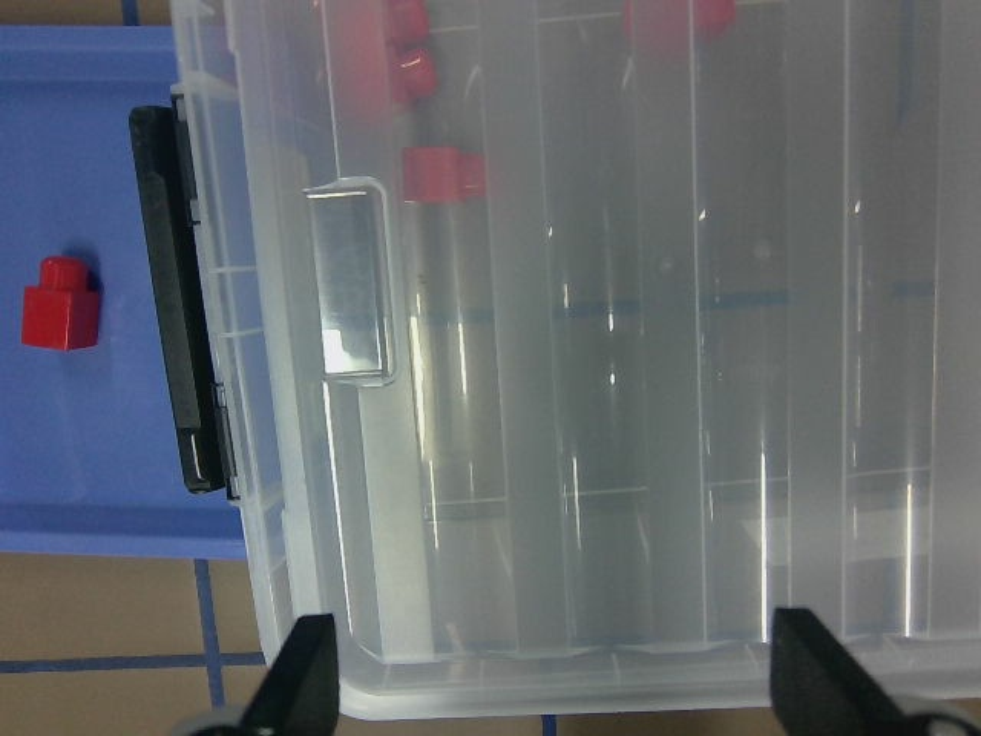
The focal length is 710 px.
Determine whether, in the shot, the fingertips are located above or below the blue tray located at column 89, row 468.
below
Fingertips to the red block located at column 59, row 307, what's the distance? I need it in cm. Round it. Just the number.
42
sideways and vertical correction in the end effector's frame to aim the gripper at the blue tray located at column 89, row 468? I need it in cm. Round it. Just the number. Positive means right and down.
(-29, 5)
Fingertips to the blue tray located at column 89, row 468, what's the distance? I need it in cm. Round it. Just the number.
44
